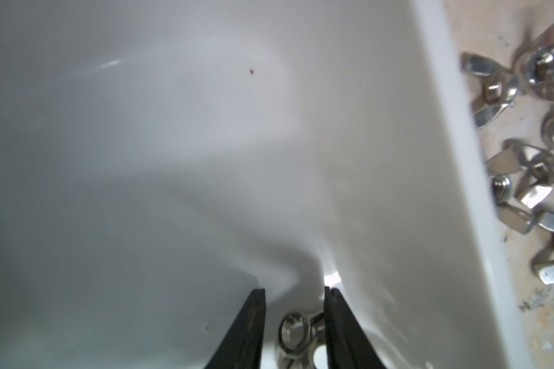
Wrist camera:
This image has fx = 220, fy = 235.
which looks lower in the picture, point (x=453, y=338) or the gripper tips In the picture, point (x=453, y=338) appears lower than the gripper tips.
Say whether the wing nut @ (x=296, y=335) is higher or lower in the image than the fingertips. The wing nut @ (x=296, y=335) is lower in the image.
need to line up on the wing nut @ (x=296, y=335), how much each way Depth aside, aligning with the wing nut @ (x=296, y=335) needs a move of 0.2 cm left and 1.0 cm down.
